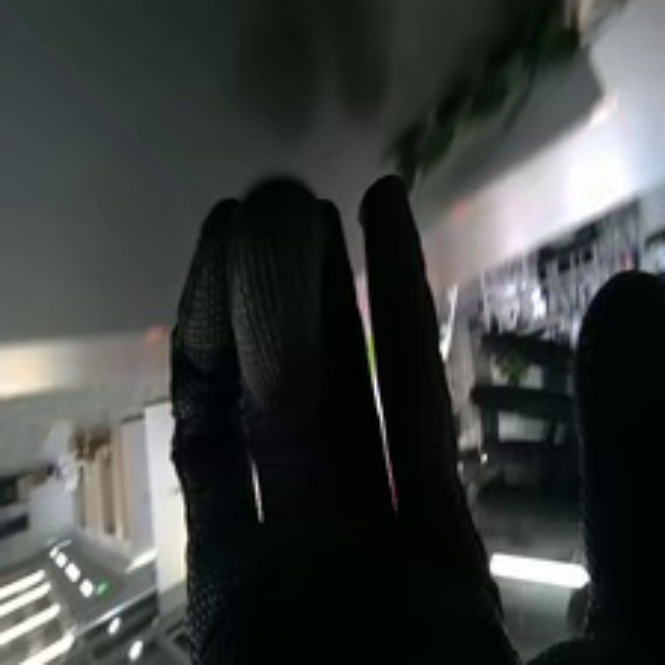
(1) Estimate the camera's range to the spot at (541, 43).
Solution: 13.8 centimetres
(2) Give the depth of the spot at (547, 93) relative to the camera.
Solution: 16.6 centimetres
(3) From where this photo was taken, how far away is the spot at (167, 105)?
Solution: 11.3 centimetres
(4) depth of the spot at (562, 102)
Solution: 17.7 centimetres
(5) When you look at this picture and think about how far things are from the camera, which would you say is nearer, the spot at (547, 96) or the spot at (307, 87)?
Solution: the spot at (307, 87)
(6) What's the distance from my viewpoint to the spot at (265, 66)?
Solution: 11.2 centimetres
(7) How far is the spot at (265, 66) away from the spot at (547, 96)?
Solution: 14.2 centimetres
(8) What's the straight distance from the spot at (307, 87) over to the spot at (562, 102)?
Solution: 14.2 centimetres
